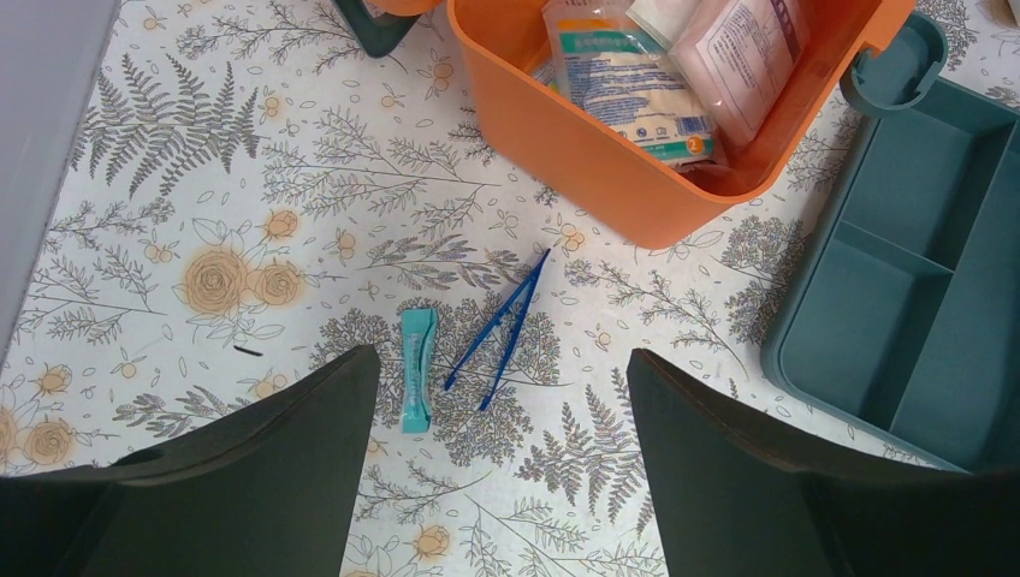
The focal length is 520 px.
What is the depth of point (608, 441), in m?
0.315
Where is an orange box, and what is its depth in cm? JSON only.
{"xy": [653, 203], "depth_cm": 24.0}
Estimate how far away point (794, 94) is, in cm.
27.0
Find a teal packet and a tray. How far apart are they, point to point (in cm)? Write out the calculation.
Teal packet: pixel (419, 319), depth: about 32.3 cm
Tray: pixel (890, 348), depth: about 31.7 cm
Offset in the image plane: about 29.3 cm
Depth offset = 32.3 - 31.7 = 0.6 cm
Total distance = sqrt(offset in the image plane^2 + depth offset^2) = sqrt(29.3^2 + 0.6^2) = 29.3 cm
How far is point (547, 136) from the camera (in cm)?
24.9
